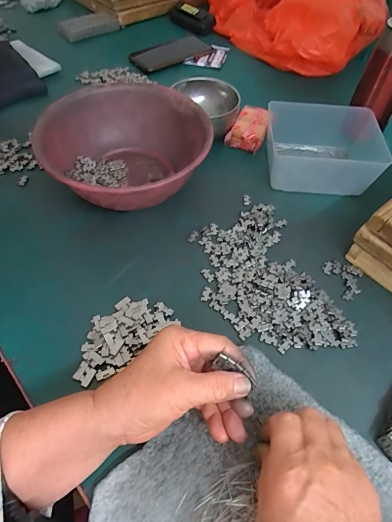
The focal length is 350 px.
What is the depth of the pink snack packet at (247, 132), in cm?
55.4
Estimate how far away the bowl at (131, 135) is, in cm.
46.8
